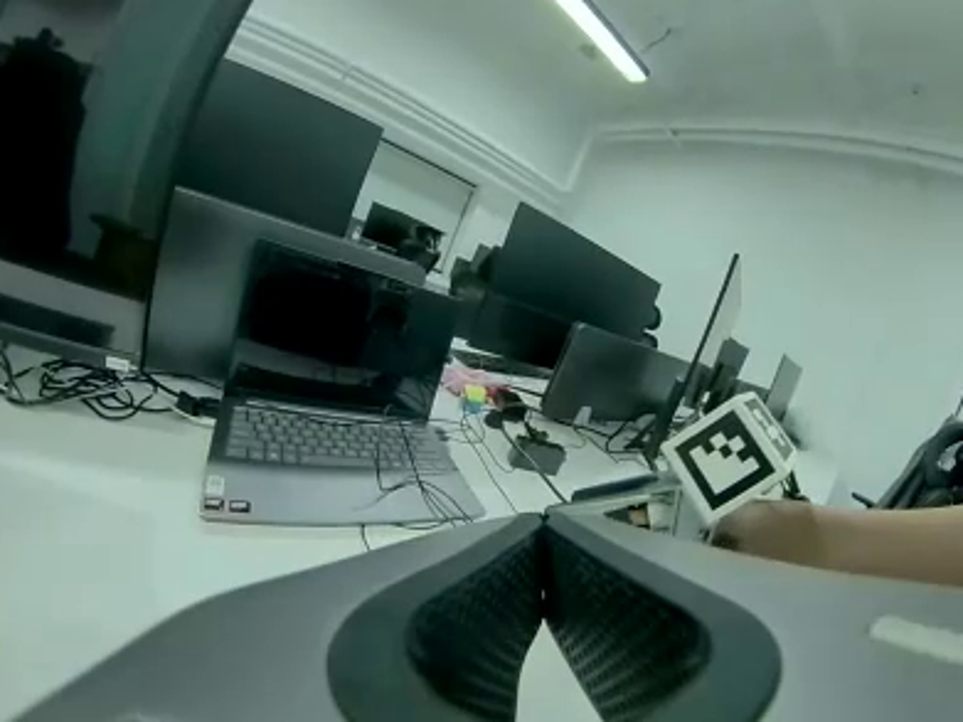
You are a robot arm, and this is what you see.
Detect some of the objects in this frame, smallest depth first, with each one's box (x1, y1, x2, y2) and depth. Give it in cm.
black keyboard: [224, 404, 456, 473]; 37.1 cm
black monitor: [177, 59, 382, 237]; 47.2 cm
gray laptop: [199, 241, 483, 525]; 48.7 cm
black monitor: [643, 254, 741, 461]; 65.3 cm
black monitor: [490, 205, 660, 338]; 88.6 cm
black monitor: [463, 291, 571, 370]; 90.2 cm
black monitor: [539, 323, 687, 421]; 91.9 cm
black monitor: [702, 338, 749, 409]; 182.6 cm
black monitor: [766, 355, 800, 421]; 185.1 cm
black office chair: [394, 227, 441, 274]; 251.6 cm
black monitor: [360, 202, 443, 271]; 269.7 cm

